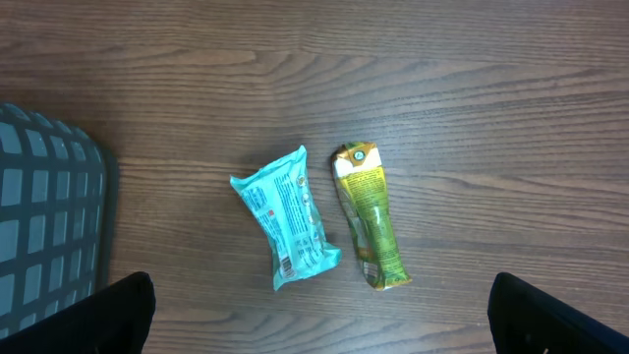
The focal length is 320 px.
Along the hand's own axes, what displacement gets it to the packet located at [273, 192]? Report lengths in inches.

The hand-frame displacement from the fingertips to the packet located at [273, 192] is 1.6 inches to the left, 3.1 inches down and 8.2 inches forward.

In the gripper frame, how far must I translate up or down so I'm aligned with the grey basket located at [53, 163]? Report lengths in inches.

In the tool frame, the vertical correction needed to align with the grey basket located at [53, 163] is 0.9 inches down.

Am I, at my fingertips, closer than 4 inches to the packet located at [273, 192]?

nope

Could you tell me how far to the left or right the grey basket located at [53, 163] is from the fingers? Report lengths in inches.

For the fingers to line up with the grey basket, the hand should shift 7.7 inches to the left.

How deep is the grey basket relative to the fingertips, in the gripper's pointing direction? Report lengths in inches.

Projected onto the approach axis, the distance from the fingertips to the grey basket comes to 5.7 inches.

